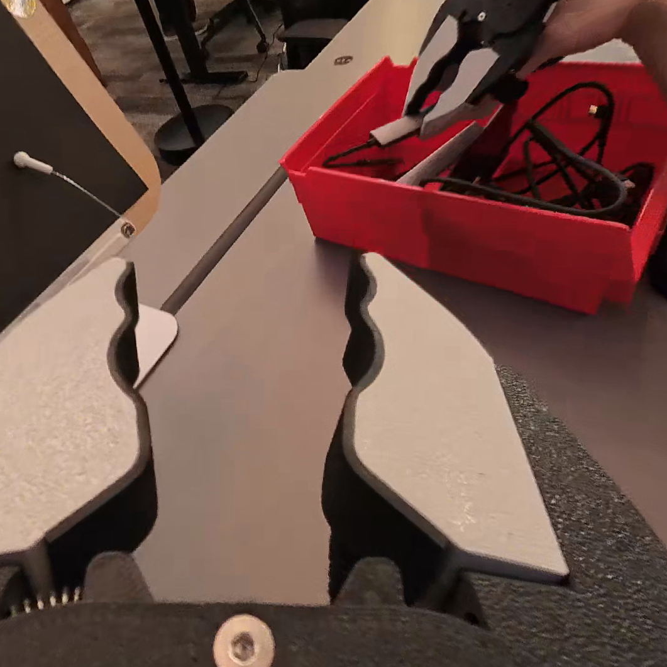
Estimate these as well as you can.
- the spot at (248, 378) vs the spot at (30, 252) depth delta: 11.7 cm.
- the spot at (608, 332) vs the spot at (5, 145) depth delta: 11.7 cm.
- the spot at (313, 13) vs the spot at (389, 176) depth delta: 70.7 cm.
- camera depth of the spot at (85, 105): 35.6 cm.
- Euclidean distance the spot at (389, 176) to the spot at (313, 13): 98.8 cm.
